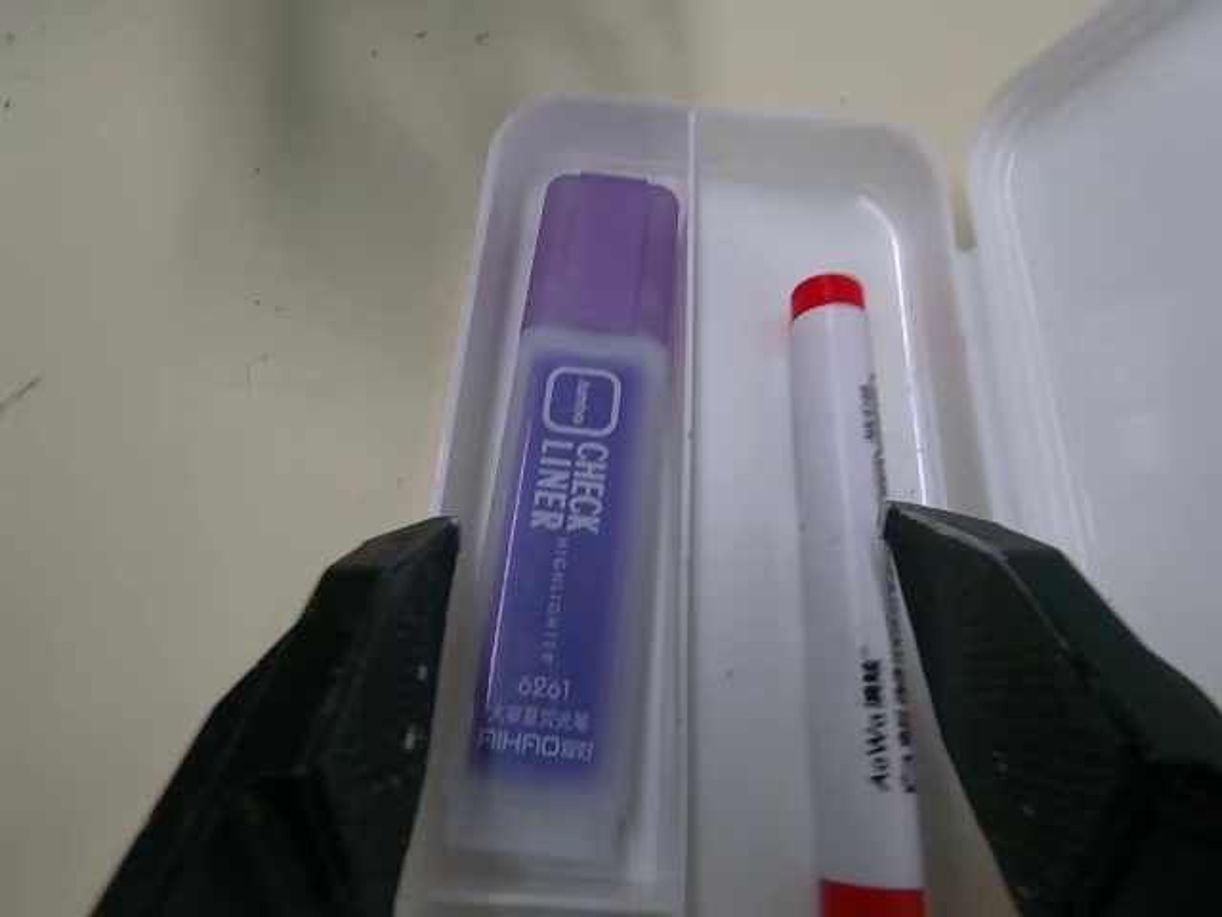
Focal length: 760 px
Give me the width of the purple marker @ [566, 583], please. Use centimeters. 2.5 centimeters.
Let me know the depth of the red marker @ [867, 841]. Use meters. 0.101 meters.
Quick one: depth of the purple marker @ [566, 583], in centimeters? 10.4 centimeters.
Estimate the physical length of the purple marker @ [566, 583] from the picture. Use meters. 0.109 meters.
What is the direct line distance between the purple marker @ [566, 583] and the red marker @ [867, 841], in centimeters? 5.3 centimeters.
